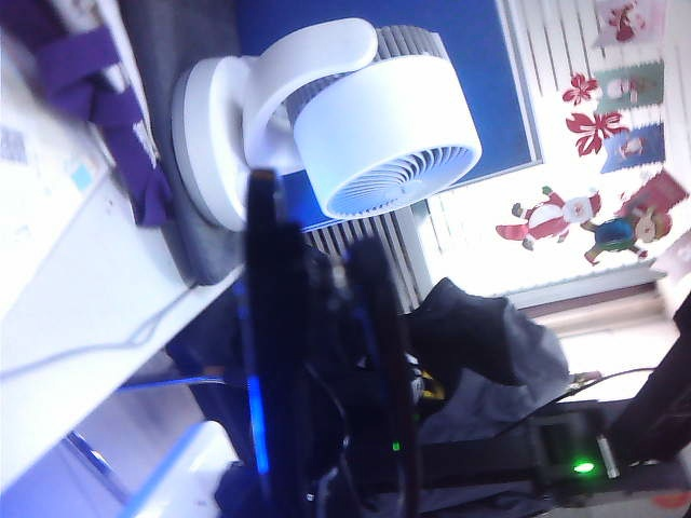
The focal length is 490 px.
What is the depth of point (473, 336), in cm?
135.4
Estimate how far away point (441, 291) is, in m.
1.447
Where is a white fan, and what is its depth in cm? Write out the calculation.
Position in the image: (353, 103)
Edges: (181, 172), (458, 84)
Apparent size = sqrt((458 - 181)^2 + (172 - 84)^2) = 291 px
Real size: about 31.1 cm
Depth = focal length * real size / apparent size = 490 * 31.1 / 291 = 52.4 cm
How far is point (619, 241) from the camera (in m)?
1.960
